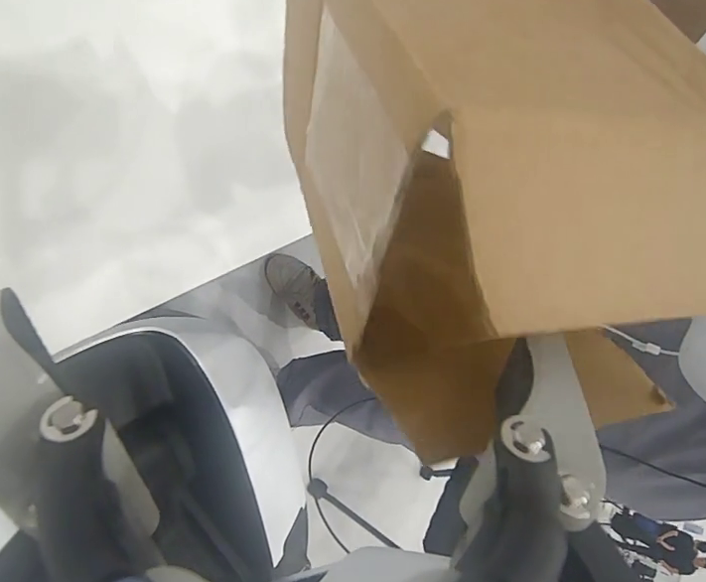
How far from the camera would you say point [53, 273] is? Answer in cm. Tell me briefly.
Close to 24.4 cm.
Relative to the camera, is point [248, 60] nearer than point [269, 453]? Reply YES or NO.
YES
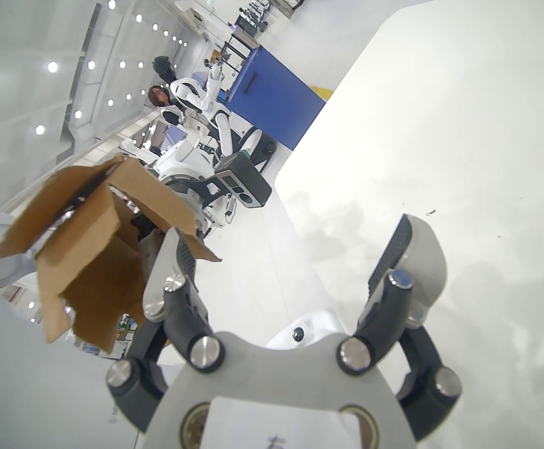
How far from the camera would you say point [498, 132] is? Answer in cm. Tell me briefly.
Close to 24.2 cm.
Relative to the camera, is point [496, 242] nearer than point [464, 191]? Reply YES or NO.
YES
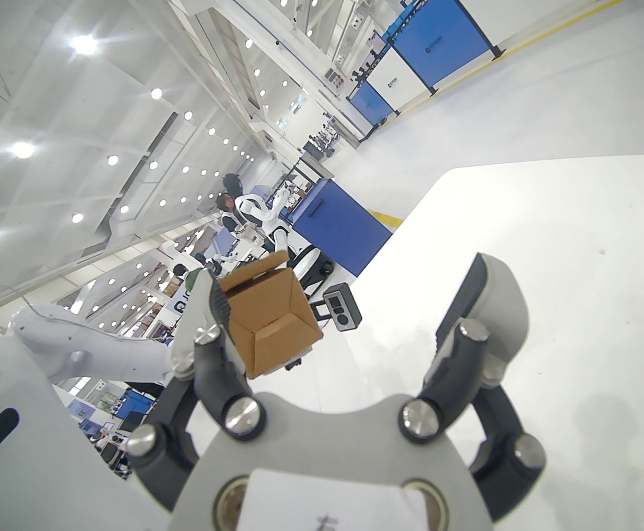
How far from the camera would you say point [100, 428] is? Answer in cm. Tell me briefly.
Close to 329.4 cm.
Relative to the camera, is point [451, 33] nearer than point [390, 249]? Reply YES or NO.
NO
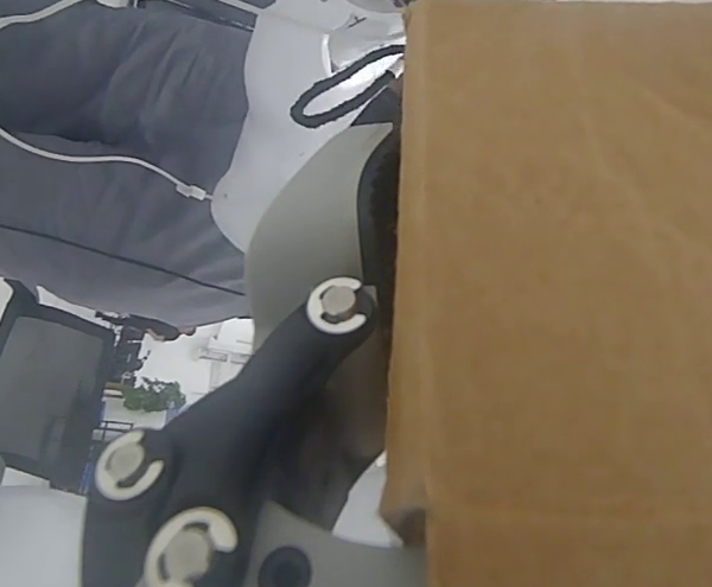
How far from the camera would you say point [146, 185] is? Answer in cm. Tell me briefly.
Close to 74.1 cm.
